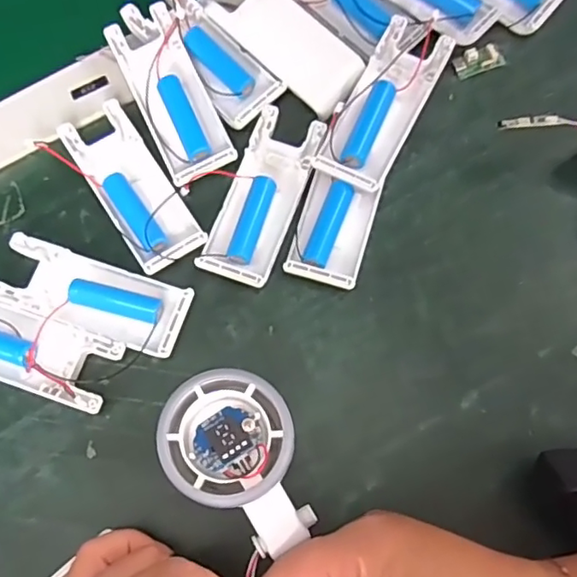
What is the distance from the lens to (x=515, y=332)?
0.31 meters

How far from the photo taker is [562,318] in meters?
0.31

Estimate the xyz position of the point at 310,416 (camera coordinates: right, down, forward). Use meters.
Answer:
(0.011, 0.067, 0.292)

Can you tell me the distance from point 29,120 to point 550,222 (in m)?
0.31

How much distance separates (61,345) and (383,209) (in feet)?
0.63

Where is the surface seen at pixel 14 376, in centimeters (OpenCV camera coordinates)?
(-14.5, 4.7, 29.1)

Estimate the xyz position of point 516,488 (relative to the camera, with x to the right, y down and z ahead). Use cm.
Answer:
(11.2, 9.9, 27.8)

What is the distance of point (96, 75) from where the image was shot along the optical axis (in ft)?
1.17

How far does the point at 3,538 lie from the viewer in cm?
26.6

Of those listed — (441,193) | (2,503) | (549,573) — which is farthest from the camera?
(441,193)

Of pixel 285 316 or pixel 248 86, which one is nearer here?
pixel 285 316

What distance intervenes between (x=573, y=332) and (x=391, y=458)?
0.12 m

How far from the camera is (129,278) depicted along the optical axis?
309 mm

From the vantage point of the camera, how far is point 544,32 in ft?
1.23

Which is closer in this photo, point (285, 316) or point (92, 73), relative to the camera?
point (285, 316)

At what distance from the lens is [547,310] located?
0.31 meters

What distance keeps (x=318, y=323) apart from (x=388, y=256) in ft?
0.18

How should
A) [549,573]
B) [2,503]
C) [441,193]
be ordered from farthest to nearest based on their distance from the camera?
1. [441,193]
2. [2,503]
3. [549,573]

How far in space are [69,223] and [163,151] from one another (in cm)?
6.8

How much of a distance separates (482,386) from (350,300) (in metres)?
0.08

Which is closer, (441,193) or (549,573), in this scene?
(549,573)

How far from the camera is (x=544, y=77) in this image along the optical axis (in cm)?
36.6

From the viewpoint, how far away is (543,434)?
0.29 m
